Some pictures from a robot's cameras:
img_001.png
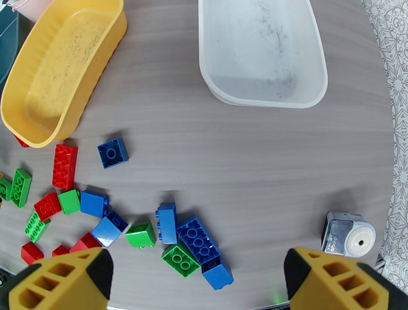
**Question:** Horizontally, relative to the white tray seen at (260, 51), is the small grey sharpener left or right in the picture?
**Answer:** Right

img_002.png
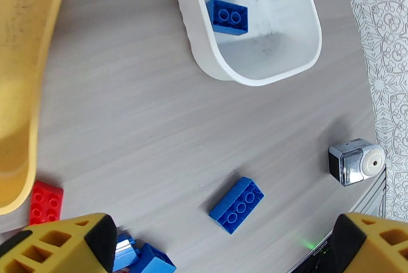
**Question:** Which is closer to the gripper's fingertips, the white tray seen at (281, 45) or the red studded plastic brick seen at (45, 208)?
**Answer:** The red studded plastic brick

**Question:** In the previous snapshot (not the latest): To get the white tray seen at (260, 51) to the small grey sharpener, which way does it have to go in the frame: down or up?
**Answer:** Down

